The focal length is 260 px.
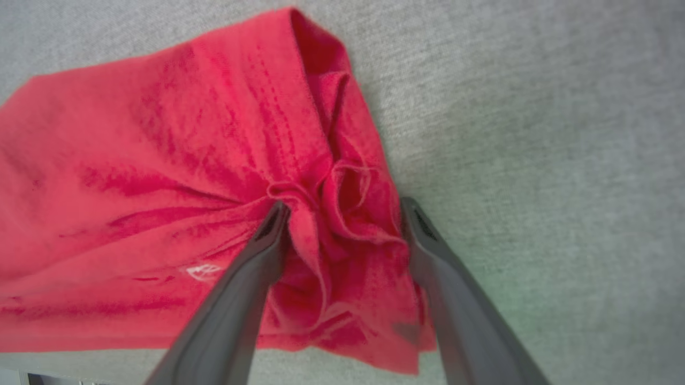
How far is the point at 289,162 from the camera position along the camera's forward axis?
0.09m

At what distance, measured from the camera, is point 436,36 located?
8.0 cm

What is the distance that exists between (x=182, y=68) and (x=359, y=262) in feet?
0.32

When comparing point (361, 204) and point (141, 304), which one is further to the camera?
point (141, 304)

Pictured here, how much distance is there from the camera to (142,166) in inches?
4.07

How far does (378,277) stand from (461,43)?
3.19 inches

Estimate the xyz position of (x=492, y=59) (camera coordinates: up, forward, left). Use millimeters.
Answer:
(39, 77, -46)

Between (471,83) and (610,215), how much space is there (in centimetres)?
5.8

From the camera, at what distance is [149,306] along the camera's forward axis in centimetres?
12.0

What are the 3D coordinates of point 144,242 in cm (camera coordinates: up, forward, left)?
(-2.2, 10.7, 8.2)

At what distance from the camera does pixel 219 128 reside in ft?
0.32

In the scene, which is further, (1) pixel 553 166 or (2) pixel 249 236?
(2) pixel 249 236

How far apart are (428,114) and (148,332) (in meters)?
0.15

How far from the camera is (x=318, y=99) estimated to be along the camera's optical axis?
0.09 metres

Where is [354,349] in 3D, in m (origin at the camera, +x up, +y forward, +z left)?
(-0.065, 0.104, -0.006)

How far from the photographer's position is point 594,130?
73 millimetres

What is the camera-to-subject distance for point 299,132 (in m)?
0.09

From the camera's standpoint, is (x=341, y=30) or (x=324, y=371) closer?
(x=341, y=30)

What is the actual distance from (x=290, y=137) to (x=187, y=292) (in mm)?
86

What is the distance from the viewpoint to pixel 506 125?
7.8cm

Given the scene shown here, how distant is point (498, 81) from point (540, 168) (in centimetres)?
2.9
